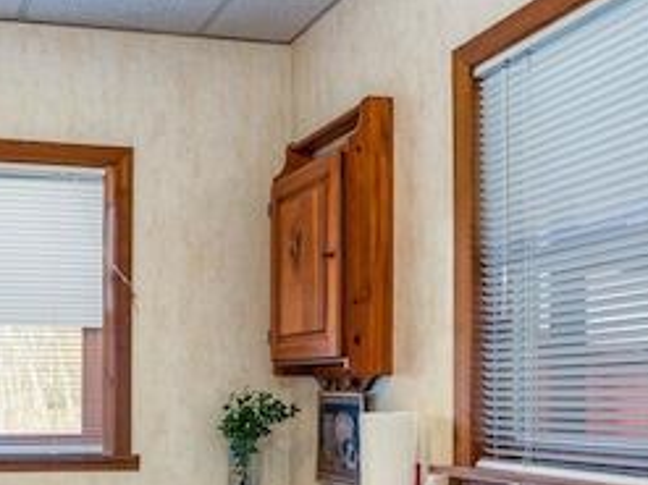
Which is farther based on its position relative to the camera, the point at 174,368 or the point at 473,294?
the point at 174,368

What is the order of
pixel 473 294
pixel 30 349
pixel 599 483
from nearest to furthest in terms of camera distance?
1. pixel 599 483
2. pixel 473 294
3. pixel 30 349

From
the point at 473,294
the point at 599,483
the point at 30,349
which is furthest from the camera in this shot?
the point at 30,349

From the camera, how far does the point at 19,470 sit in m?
3.25

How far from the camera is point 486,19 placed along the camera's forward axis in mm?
2622

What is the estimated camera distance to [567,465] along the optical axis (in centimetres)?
223

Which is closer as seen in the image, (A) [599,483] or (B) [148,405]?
(A) [599,483]

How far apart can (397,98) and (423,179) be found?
31 cm

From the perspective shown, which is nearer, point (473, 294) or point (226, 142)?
point (473, 294)

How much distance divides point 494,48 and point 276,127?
1.38 metres

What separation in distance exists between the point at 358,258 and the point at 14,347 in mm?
1286

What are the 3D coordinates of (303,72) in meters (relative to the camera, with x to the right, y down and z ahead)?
(-0.09, -0.62, 3.73)

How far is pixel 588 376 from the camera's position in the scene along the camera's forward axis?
7.22 ft

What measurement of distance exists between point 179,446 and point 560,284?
5.53ft

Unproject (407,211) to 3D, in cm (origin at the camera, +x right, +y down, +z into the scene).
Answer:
(23, -8, 291)

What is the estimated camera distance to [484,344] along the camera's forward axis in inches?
101

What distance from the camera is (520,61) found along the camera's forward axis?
2518 millimetres

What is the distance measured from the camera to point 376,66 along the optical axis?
3.16m

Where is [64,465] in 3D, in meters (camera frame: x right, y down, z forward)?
(-0.91, 0.78, 3.31)

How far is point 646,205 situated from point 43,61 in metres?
2.22

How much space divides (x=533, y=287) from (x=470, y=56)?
63 centimetres

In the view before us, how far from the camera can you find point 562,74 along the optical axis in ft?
7.78

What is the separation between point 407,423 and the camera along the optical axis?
8.67ft
